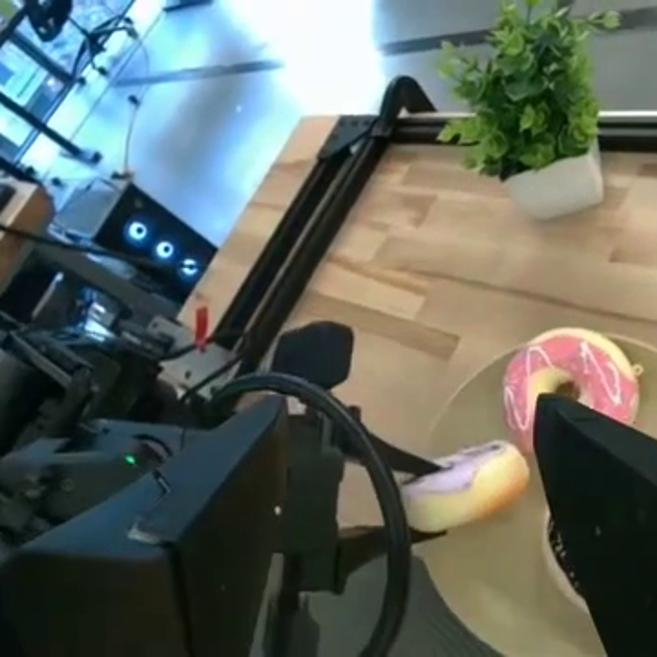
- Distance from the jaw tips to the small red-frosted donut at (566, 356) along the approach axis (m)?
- 0.237 m or so.
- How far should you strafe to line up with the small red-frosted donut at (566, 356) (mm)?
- It comes to 111 mm right.
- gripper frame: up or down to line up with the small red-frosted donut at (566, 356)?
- It's down in the gripper's frame.
